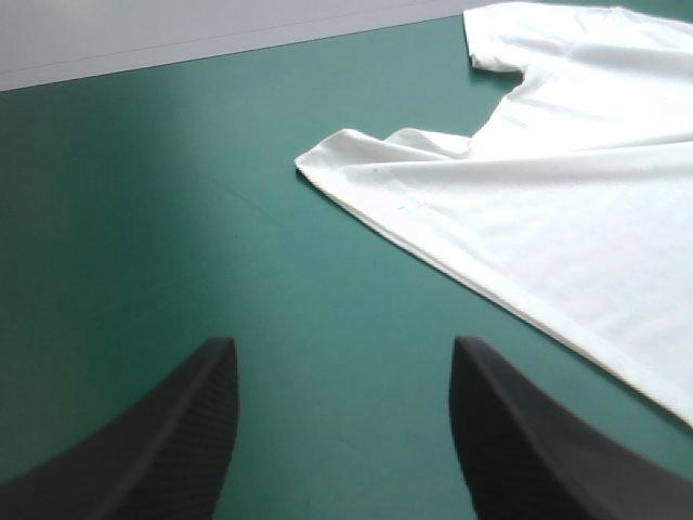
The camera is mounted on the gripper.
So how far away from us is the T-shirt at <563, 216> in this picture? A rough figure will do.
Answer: That's 47 cm.
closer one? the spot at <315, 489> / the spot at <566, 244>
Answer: The spot at <315, 489> is closest.
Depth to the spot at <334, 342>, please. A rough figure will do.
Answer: About 39 cm.
